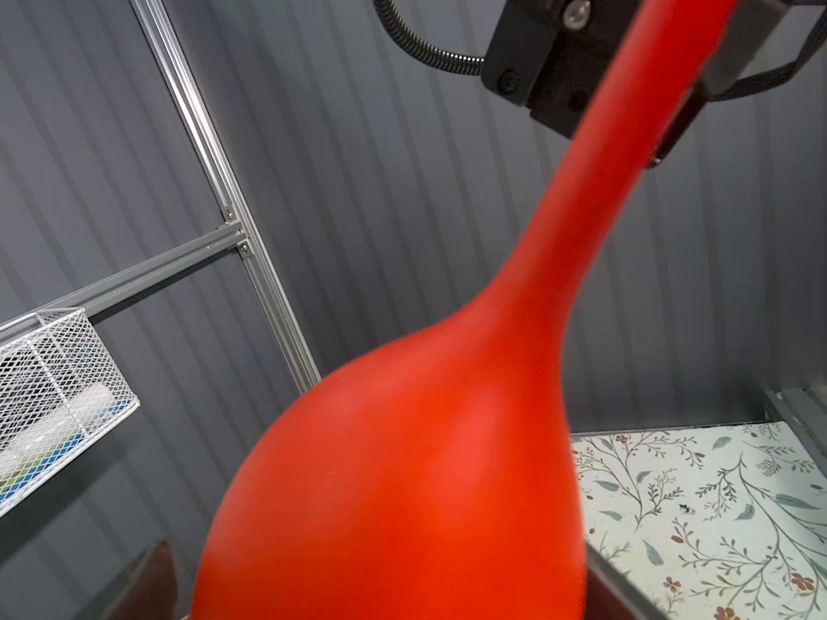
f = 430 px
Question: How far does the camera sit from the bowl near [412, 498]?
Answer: approximately 5.9cm

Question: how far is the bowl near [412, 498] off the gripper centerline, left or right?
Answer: 0.7cm to the right

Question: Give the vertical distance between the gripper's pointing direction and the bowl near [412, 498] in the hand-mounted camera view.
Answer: 4.1cm up

